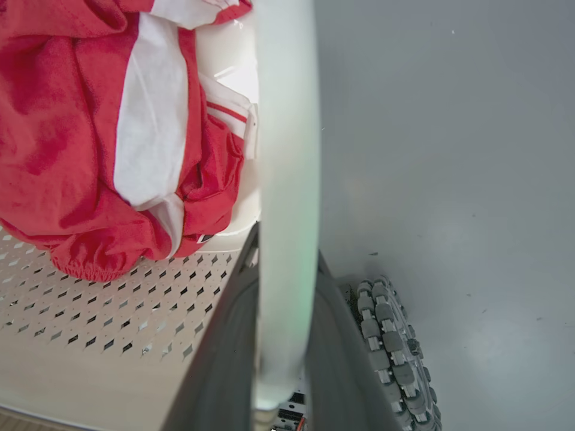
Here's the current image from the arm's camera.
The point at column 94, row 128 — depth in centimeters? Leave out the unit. 17.6
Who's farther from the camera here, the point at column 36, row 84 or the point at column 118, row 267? point at column 118, row 267
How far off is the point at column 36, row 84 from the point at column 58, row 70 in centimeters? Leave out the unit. 1.5
